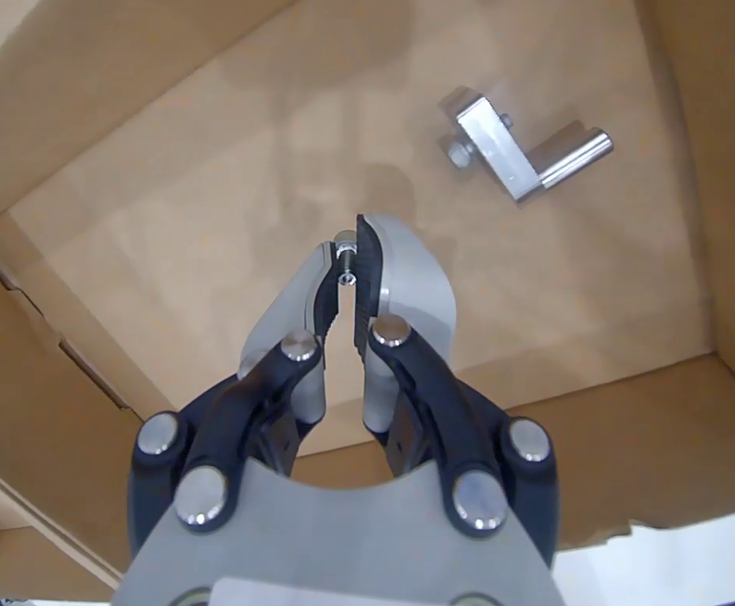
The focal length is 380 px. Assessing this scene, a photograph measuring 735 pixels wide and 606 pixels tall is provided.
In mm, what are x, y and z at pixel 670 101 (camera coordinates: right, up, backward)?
(100, 65, -116)

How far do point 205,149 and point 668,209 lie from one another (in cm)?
17.4

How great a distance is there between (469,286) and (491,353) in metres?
0.04

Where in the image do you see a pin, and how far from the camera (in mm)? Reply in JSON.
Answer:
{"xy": [516, 148], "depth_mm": 107}

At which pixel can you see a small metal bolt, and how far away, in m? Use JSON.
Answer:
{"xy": [347, 256], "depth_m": 0.123}

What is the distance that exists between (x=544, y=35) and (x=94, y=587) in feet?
1.31

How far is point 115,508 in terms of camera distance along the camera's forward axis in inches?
8.11

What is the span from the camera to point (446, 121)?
0.412 ft

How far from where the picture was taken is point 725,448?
0.14m

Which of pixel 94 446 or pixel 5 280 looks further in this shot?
pixel 94 446

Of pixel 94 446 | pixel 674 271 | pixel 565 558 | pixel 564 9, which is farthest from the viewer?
pixel 565 558

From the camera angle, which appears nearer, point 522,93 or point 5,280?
point 522,93

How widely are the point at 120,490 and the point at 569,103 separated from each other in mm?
282

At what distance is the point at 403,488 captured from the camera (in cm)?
6.7

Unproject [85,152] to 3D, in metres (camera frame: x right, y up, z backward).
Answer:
(-0.119, 0.063, -0.140)

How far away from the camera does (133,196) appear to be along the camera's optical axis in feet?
0.49

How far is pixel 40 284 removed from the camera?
0.18m

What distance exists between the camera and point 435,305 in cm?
10.5

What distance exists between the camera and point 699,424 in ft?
0.51
